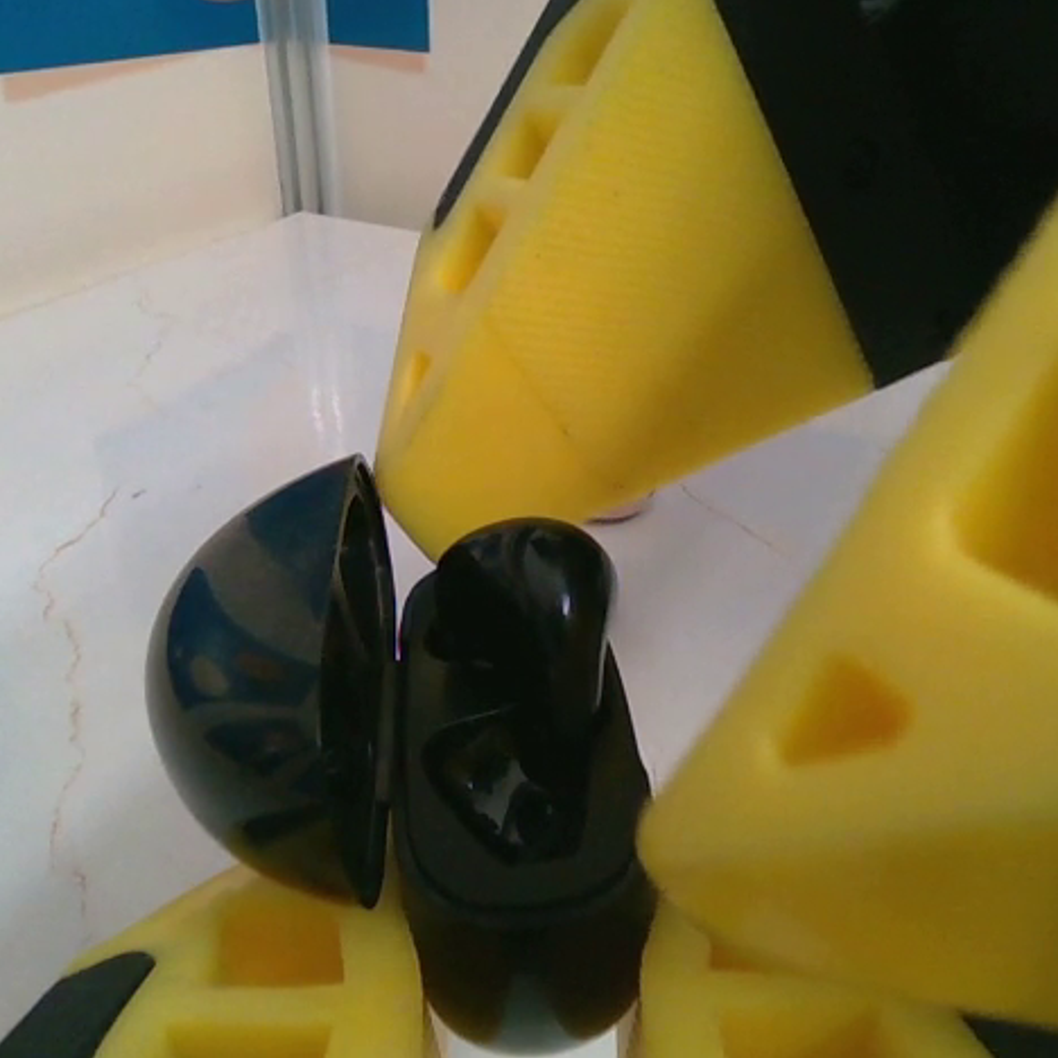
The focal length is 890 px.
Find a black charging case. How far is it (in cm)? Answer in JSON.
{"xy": [518, 898], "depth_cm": 6.3}
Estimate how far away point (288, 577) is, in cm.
7.4
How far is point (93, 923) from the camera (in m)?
0.22
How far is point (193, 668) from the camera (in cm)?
7.0
